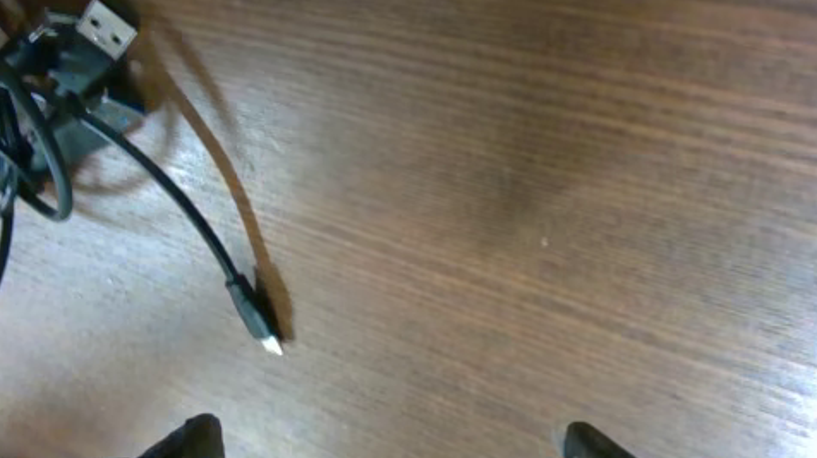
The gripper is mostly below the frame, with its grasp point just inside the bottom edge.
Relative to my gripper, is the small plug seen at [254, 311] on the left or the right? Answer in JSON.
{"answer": "left"}
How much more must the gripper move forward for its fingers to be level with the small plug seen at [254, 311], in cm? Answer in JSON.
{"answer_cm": 7.6}
